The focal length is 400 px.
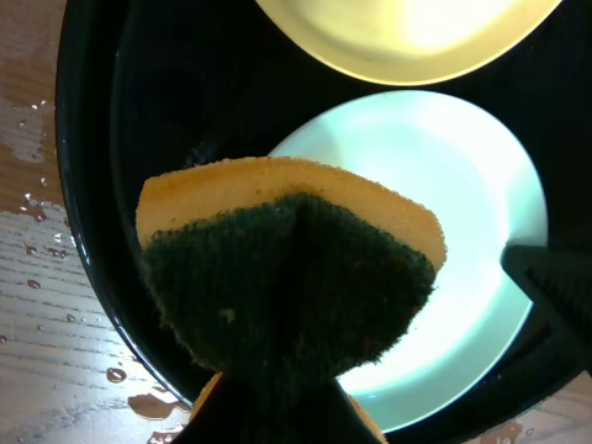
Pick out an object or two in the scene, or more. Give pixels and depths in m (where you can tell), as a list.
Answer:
- yellow sponge (291,267)
- blue plate (470,210): 0.226 m

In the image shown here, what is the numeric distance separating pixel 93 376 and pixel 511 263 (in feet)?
0.758

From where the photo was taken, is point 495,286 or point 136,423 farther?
point 495,286

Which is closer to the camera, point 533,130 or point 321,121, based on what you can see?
point 321,121

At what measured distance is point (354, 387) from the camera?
0.244 meters

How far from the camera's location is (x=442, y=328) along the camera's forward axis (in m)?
0.248

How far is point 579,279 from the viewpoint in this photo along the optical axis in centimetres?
19.5

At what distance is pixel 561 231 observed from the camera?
0.259 meters

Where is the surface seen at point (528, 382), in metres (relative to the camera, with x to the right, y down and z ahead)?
(0.160, 0.111, 0.281)

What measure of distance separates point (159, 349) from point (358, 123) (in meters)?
0.139

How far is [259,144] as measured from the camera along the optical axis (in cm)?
18.4

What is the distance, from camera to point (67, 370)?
0.624ft

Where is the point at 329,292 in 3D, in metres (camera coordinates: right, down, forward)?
(0.005, 0.012, 0.066)

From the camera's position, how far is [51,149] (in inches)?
6.31

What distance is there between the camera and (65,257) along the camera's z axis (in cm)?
17.5

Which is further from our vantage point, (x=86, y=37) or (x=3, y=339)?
(x=3, y=339)

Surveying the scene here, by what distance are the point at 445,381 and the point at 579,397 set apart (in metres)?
0.153

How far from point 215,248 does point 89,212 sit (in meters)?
0.115
